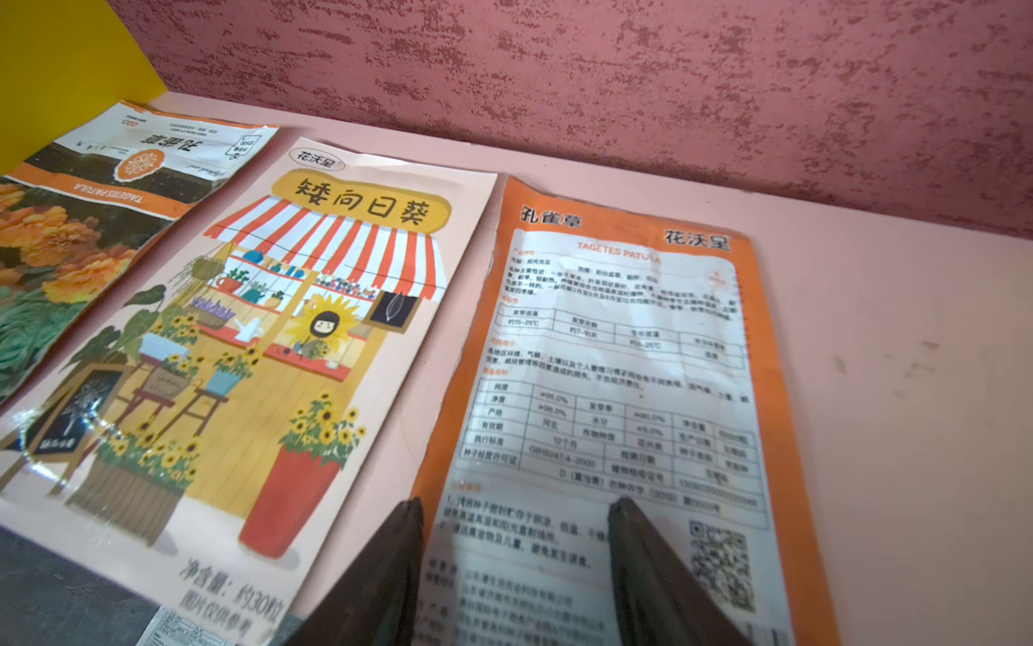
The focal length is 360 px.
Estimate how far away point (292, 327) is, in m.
0.133
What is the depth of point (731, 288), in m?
0.143
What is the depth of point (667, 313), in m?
0.136
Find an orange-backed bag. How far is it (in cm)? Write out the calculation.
Position in the image: (618, 388)
Opposite edges: (441, 413), (790, 411)
Span in pixels = √((790 − 441)² + (413 − 411)²) = 349 px
Physical span ≈ 11.3 cm
Depth = focal length × physical span / span in pixels = 360 × 11.3 / 349 = 11.7 cm
